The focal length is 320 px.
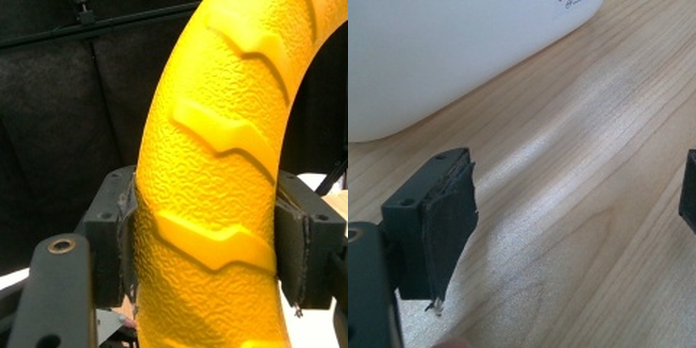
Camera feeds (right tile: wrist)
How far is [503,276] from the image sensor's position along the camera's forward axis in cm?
11.7

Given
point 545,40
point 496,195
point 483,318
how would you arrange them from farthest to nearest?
point 545,40
point 496,195
point 483,318

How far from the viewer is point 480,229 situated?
0.409 feet

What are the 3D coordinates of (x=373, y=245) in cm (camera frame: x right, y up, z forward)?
(-3.0, -1.5, 6.8)

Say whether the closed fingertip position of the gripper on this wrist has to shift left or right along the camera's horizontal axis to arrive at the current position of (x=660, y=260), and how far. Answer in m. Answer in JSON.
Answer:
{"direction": "right", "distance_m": 0.037}

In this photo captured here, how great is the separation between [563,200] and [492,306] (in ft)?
0.158

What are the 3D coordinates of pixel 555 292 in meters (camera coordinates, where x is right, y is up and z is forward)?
(0.013, -0.043, 0.114)

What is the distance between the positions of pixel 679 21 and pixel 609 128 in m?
0.097

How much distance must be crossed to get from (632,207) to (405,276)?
0.091m

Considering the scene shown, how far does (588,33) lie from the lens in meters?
0.175

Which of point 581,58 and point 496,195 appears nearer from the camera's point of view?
point 496,195

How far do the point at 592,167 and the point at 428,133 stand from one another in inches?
2.91

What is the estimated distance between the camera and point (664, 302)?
0.111 meters

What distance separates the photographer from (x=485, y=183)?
0.438 feet

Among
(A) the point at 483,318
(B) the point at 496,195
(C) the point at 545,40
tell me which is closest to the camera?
(A) the point at 483,318

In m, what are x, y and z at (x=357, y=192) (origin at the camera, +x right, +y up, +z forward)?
(-0.064, -0.007, 0.132)

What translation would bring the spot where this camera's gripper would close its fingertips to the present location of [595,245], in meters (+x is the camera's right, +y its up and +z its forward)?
(0.012, -0.033, 0.015)

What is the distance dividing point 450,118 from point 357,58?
4.8cm

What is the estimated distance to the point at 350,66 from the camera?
0.106 meters

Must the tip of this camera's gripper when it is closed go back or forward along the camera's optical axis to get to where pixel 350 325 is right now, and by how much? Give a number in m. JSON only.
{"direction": "back", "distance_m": 0.055}

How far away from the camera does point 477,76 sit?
5.51 inches

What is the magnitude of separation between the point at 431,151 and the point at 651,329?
0.112m

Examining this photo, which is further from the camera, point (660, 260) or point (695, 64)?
point (695, 64)

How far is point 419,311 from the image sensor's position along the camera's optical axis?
0.367 feet

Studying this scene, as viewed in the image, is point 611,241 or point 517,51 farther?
point 517,51

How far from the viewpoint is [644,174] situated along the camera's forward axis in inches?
5.32

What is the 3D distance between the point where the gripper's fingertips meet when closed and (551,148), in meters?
0.036
